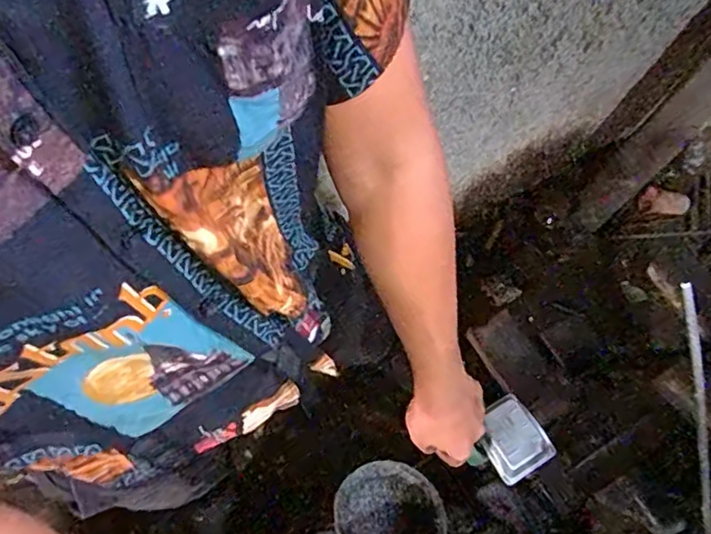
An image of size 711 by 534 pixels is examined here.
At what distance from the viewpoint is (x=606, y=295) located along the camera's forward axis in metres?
1.382

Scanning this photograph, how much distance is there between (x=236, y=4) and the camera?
0.230 m

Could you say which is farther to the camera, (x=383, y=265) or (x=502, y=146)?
(x=502, y=146)

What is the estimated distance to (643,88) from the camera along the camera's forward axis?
1439 millimetres

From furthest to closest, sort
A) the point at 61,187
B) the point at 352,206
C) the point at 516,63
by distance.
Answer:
the point at 516,63
the point at 352,206
the point at 61,187

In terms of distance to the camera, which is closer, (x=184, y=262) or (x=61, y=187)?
(x=61, y=187)

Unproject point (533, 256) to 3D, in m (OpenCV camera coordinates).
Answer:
(0.433, -0.025, 1.411)

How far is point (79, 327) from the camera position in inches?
11.80

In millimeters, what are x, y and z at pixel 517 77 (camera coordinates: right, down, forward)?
(299, -348, 1067)

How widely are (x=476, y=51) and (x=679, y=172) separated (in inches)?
36.01

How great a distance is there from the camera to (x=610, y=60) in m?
1.182

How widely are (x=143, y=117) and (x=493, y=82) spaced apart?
2.997 feet

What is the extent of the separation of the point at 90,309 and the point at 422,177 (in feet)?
0.714

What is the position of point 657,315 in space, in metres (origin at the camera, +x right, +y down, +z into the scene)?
(0.690, 0.111, 1.314)

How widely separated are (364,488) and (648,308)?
3.081ft

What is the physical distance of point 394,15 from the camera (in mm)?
310

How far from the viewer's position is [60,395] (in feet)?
1.127

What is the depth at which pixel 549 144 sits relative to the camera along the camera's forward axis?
1.376 metres

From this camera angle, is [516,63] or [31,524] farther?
[516,63]

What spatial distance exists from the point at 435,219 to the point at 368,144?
0.084 m

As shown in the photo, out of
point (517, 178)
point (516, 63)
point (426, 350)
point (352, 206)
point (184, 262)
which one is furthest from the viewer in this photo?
point (517, 178)

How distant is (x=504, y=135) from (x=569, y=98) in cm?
15.8

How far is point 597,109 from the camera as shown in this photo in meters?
1.358
